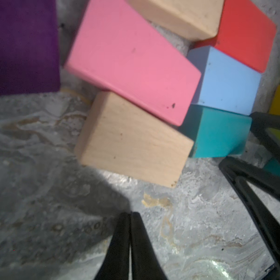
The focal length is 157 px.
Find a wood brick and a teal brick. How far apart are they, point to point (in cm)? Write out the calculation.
Wood brick: pixel (133, 140), depth ≈ 7.1 cm
Teal brick: pixel (218, 133), depth ≈ 10.1 cm
Difference in the image plane ≈ 5.5 cm
Depth difference = 10.1 - 7.1 = 3.0 cm
Total distance = √(difference in the image plane² + depth difference²) = √(5.5² + 3.0²) = 6.3 cm
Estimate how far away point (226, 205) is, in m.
0.16
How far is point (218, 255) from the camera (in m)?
0.18
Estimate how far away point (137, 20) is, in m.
0.06
